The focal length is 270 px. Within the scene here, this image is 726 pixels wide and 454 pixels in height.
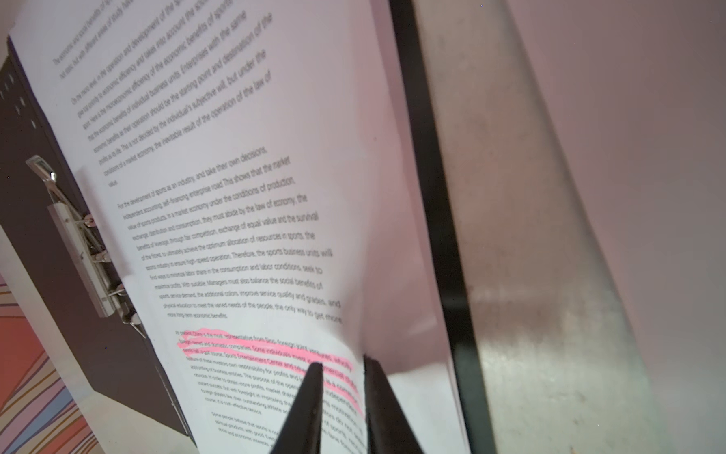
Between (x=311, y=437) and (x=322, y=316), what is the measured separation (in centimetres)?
5.2

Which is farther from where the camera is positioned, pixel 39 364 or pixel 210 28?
pixel 39 364

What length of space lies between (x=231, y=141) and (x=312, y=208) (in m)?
0.040

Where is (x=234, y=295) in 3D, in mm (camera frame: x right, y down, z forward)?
(-65, 32, 133)

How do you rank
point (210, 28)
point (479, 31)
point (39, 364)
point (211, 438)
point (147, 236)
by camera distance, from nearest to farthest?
point (479, 31) < point (210, 28) < point (147, 236) < point (211, 438) < point (39, 364)

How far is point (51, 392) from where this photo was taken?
0.451 m

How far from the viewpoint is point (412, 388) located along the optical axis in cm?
11.0

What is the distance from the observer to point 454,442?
112 mm

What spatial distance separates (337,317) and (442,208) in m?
0.060

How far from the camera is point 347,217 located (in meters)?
0.095

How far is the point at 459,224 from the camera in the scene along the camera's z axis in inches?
3.33

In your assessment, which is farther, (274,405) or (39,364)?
(39,364)

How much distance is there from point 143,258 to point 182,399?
0.374 feet

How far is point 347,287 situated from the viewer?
10.5 cm

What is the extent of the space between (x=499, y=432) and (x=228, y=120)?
14.6cm

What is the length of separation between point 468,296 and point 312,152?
0.221ft

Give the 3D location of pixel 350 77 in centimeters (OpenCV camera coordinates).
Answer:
(-0.4, -4.1, 7.9)

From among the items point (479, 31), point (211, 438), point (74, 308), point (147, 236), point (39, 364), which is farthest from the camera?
point (39, 364)

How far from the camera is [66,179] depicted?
0.569 ft

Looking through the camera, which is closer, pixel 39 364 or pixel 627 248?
pixel 627 248

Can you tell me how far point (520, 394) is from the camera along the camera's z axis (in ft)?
0.315

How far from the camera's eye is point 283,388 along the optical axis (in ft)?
0.468

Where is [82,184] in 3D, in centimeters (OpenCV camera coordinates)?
(-18.0, -2.6, 16.0)
